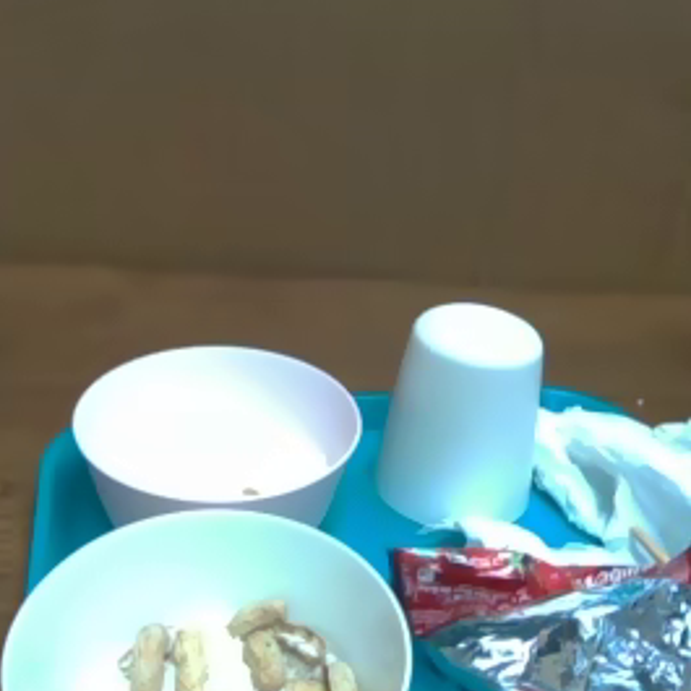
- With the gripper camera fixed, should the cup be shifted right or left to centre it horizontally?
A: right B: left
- B
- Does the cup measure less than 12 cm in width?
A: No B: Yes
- B
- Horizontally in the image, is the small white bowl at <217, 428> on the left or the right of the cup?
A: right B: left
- B
